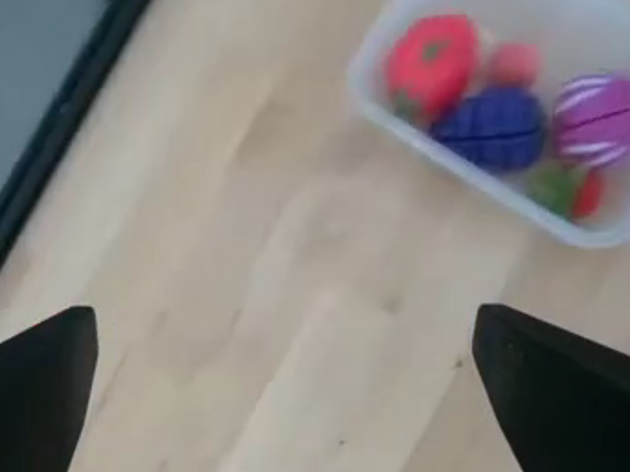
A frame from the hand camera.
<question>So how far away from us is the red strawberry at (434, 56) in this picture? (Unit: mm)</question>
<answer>Its depth is about 336 mm.</answer>
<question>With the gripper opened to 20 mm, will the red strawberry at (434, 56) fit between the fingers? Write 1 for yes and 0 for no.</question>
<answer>0</answer>
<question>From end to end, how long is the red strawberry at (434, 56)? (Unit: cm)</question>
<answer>6.7 cm end to end.</answer>
